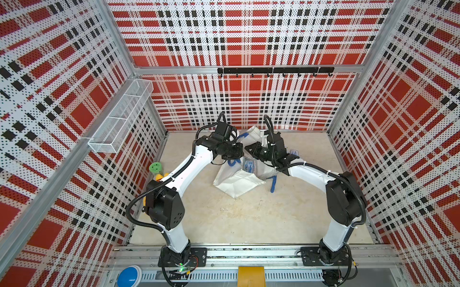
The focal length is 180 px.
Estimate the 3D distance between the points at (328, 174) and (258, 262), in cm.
49.3
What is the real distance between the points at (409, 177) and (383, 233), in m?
0.315
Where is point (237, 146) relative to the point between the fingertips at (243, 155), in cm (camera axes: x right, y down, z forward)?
-2.9, -4.2, -9.3
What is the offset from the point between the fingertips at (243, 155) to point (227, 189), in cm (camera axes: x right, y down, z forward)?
-8.5, 17.9, 5.6
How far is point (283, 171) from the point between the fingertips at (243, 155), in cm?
22.6
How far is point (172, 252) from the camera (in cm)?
63.7
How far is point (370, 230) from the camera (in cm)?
83.8
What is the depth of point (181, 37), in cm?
80.8
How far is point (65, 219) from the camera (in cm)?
56.8
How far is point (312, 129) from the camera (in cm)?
126.4
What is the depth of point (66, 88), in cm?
57.5
